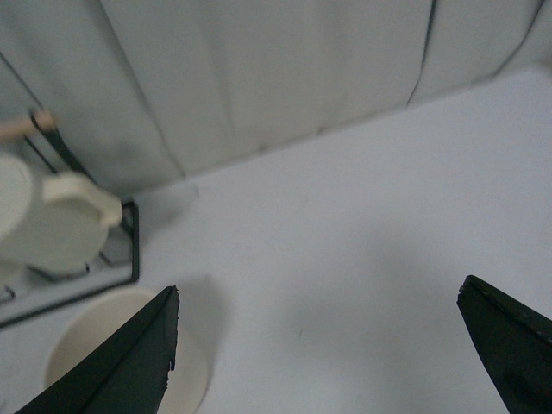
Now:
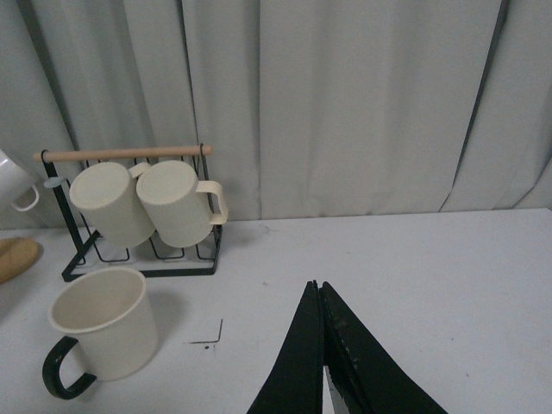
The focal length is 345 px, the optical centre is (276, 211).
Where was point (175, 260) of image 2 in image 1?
[82, 275]
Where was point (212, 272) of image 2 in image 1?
[135, 279]
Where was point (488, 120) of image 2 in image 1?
out of view
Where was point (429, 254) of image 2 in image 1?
[408, 170]
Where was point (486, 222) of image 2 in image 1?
[469, 104]
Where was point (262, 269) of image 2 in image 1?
[200, 255]
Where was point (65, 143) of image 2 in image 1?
out of view
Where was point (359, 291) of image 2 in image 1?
[331, 255]
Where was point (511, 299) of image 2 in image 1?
[523, 211]
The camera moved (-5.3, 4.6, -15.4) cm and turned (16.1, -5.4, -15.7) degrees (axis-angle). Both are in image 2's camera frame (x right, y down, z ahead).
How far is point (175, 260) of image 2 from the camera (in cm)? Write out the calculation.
Match in image 1: (82, 275)
Lens distortion: small
Without the rotation = (82, 275) rotated by (-16.1, 5.4, 15.7) degrees = (87, 322)
Shift in x = 87 − 175 = -88 px
Pixels from centre = 87 − 276 = -189 px
Depth = (focal length × move right − pixels from centre × move ahead) ÷ shift = (345 × (-5.3) − (-189) × (-15.4)) ÷ (-88) = (-1828.5 − 2910.6) ÷ (-88) = -4739.1 ÷ (-88) = 53.9 cm
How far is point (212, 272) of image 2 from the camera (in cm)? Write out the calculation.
Match in image 1: (135, 279)
Lens distortion: small
Without the rotation = (135, 279) rotated by (-16.1, 5.4, 15.7) degrees = (134, 342)
Shift in x = 134 − 212 = -78 px
Pixels from centre = 134 − 276 = -142 px
Depth = (focal length × move right − pixels from centre × move ahead) ÷ shift = (345 × (-5.3) − (-142) × (-15.4)) ÷ (-78) = (-1828.5 − 2186.8) ÷ (-78) = -4015.3 ÷ (-78) = 51.5 cm
